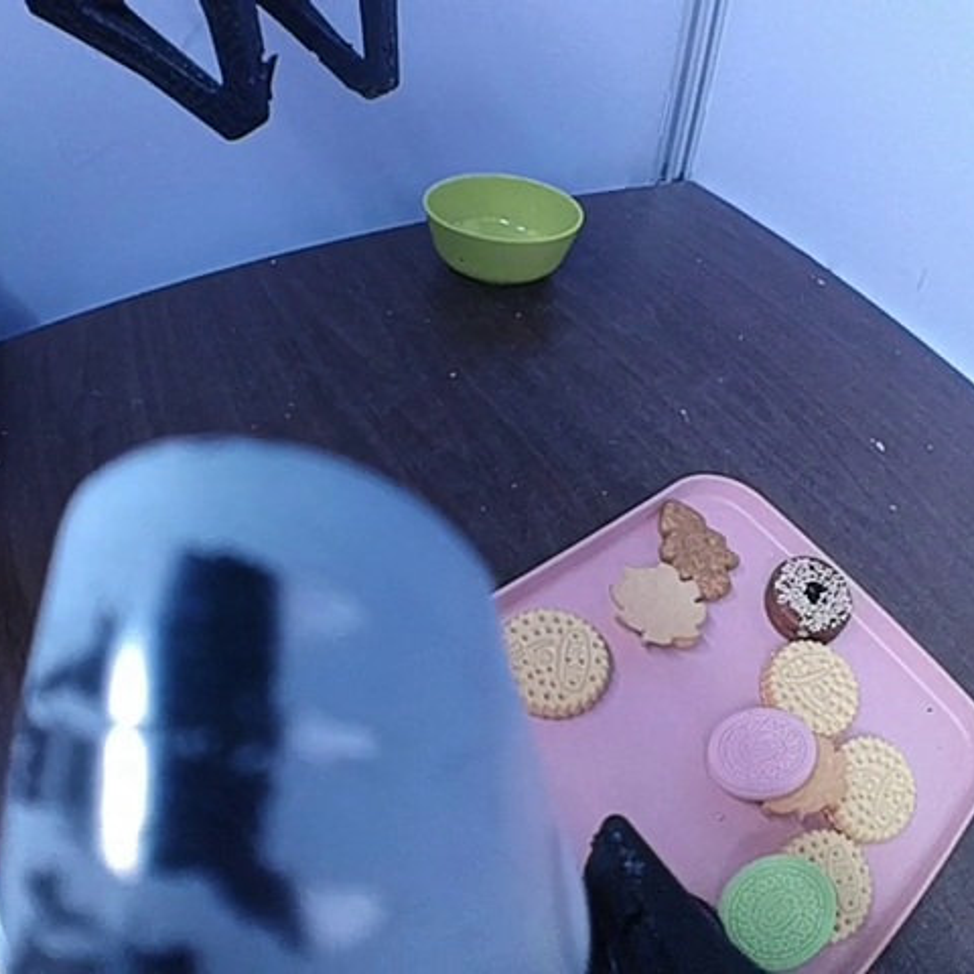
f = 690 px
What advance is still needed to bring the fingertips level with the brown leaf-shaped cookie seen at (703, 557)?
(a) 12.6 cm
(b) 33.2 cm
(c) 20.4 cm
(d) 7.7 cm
(c) 20.4 cm
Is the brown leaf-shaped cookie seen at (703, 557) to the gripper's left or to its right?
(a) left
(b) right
(b) right
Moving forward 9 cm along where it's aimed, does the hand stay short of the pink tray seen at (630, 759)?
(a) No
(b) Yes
(b) Yes
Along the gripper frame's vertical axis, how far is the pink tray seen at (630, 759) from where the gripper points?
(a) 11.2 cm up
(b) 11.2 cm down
(b) 11.2 cm down
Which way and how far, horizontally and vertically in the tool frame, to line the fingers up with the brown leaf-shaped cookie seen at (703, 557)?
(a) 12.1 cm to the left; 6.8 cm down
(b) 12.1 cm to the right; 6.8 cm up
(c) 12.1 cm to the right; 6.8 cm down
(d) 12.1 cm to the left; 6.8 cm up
(c) 12.1 cm to the right; 6.8 cm down
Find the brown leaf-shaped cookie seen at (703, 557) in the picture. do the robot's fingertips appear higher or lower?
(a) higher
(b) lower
(b) lower
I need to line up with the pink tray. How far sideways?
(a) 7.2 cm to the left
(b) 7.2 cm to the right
(b) 7.2 cm to the right
